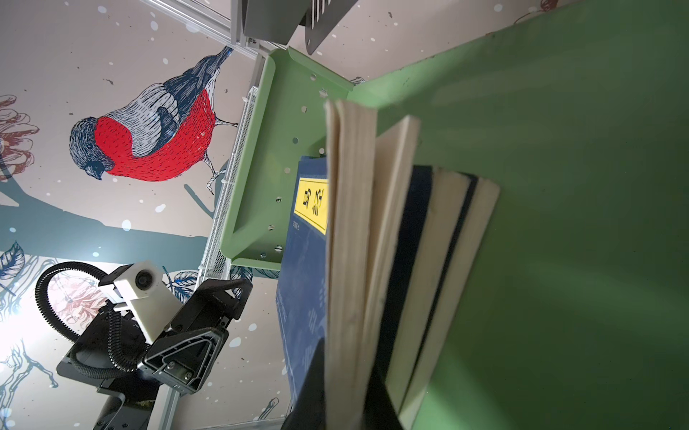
From the camera, how far is the spot at pixel <88, 159>? About 50.8 cm.
Distance of the spot at pixel <329, 73> from the lens? I'd say 23.5 cm.
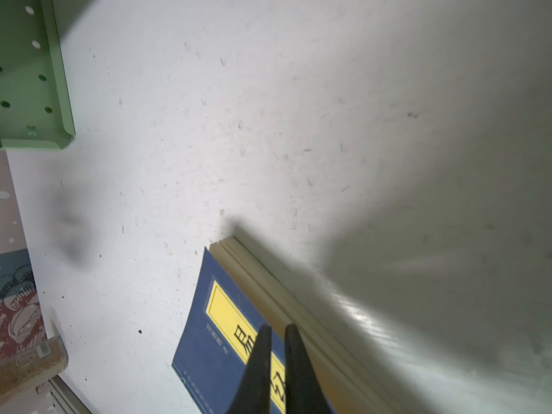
From the camera, how far is the spot at pixel <400, 62>? About 8.1 cm.
Distance of the spot at pixel <206, 67> from the lens? I'd say 13.1 cm.
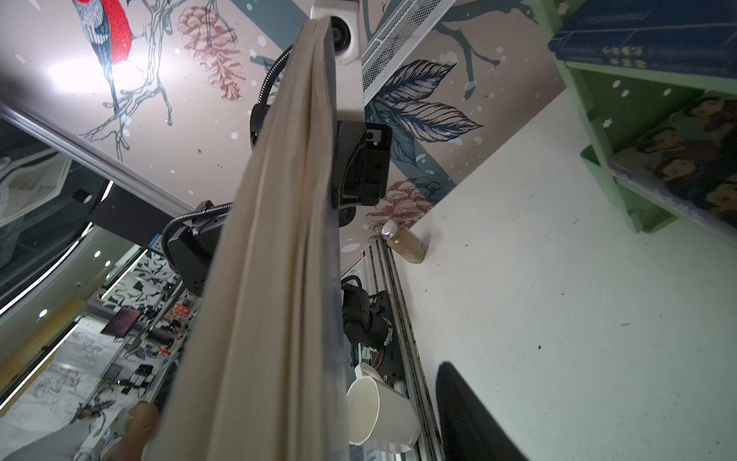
From the camera, how far is the spot at pixel <603, 90>? About 23.7 cm.
Distance of the spot at pixel <649, 249> from the lens? I'd say 32.8 cm.
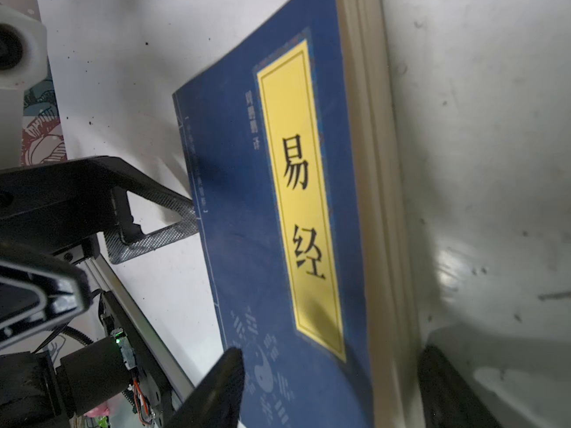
From the camera, how far is the spot at pixel <217, 344>? About 22.5 cm.
Distance of the spot at pixel <358, 91> from the lens? I'd say 7.3 cm.
